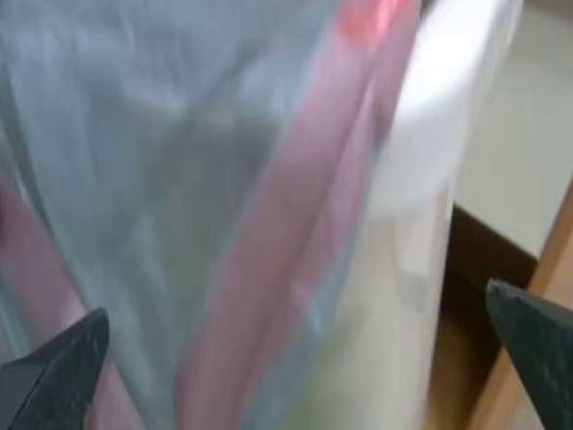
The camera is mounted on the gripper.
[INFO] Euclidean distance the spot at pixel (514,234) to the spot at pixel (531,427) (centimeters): 36.6
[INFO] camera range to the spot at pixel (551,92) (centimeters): 36.3
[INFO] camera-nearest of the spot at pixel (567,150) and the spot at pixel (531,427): spot at pixel (567,150)
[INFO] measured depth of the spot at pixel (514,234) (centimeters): 40.0
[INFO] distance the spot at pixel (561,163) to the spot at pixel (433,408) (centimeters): 28.1
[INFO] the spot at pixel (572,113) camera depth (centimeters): 35.5
